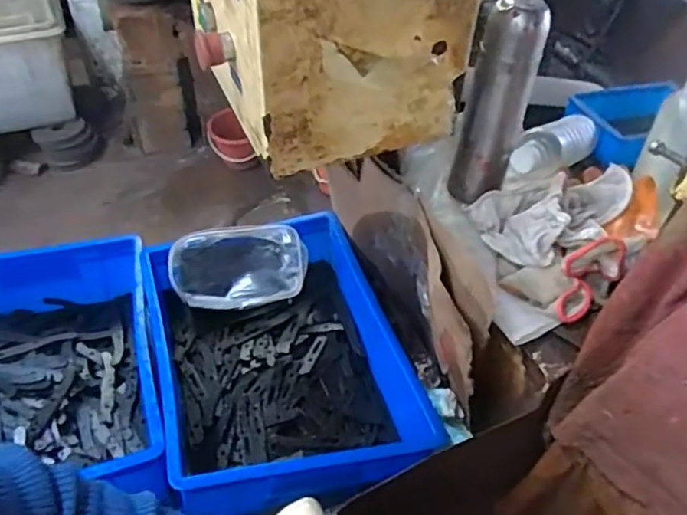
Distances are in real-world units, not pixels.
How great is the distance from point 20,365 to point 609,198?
2.528ft

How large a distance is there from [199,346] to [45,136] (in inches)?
69.24

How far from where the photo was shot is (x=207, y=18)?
60.5cm

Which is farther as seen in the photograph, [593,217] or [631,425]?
[593,217]

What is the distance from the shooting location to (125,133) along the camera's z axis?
228.4cm

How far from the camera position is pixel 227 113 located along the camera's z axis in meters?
2.227

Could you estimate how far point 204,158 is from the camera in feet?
7.625

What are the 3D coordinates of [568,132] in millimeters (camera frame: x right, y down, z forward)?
(300, -166, 801)

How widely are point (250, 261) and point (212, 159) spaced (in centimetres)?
154.3

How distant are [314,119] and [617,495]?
1.301ft

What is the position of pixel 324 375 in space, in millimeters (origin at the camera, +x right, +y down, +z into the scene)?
(-27, 163, 826)

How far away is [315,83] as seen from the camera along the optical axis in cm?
50.4

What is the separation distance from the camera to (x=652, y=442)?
1.478 feet

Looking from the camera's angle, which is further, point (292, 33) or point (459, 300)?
point (459, 300)

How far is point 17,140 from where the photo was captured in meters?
2.214

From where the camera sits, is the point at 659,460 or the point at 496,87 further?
the point at 496,87

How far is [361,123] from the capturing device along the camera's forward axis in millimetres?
553

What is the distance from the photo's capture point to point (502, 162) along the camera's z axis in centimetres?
70.6

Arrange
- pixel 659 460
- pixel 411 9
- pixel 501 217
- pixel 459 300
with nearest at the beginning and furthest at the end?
1. pixel 659 460
2. pixel 411 9
3. pixel 459 300
4. pixel 501 217

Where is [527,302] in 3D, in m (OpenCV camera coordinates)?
(0.187, 0.046, 0.611)

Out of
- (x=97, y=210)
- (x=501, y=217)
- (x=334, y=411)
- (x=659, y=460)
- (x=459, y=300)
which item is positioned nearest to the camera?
(x=659, y=460)

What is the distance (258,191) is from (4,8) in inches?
44.59

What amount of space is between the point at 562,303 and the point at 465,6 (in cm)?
29.3
